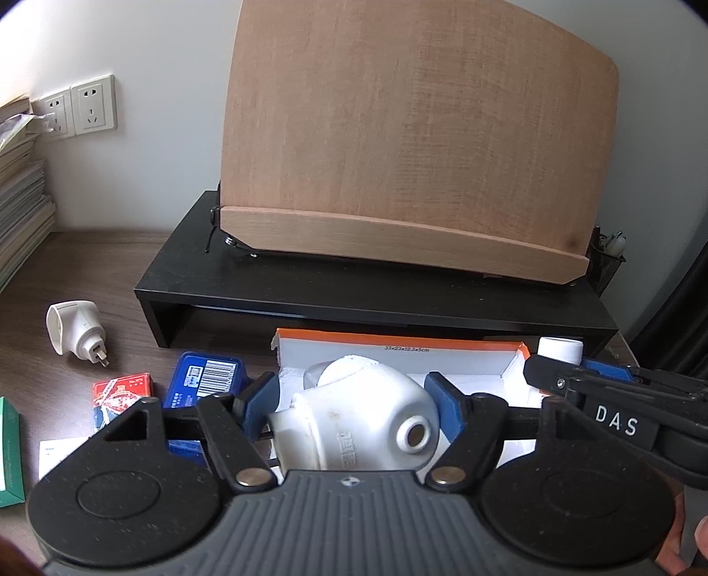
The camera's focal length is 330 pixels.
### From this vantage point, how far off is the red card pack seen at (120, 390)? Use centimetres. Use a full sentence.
The camera sees the red card pack seen at (120, 390) at a depth of 22.4 cm.

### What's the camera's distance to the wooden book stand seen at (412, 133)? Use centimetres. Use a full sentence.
The camera sees the wooden book stand seen at (412, 133) at a depth of 25.0 cm.

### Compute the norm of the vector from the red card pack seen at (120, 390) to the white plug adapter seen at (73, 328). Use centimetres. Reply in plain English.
Straight-line distance, the red card pack seen at (120, 390) to the white plug adapter seen at (73, 328): 8.3 cm.

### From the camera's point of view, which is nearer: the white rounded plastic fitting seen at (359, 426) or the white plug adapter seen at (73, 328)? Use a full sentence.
Of the white rounded plastic fitting seen at (359, 426) and the white plug adapter seen at (73, 328), the one in front from the camera's view is the white rounded plastic fitting.

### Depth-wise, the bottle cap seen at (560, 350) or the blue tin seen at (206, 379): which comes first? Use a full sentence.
In this photo, of the bottle cap seen at (560, 350) and the blue tin seen at (206, 379), the one closer to the camera is the bottle cap.

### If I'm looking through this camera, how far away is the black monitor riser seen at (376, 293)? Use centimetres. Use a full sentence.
The z-distance from the camera to the black monitor riser seen at (376, 293) is 27.2 cm.

